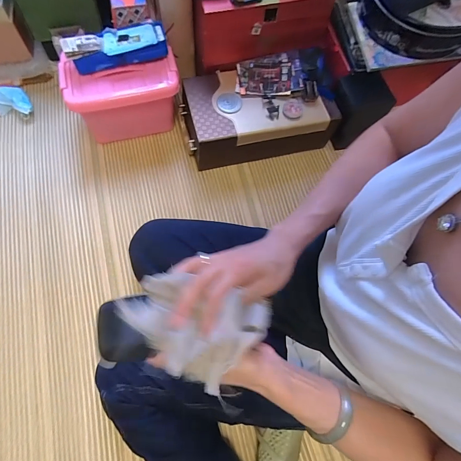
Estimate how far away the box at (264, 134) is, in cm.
73.2
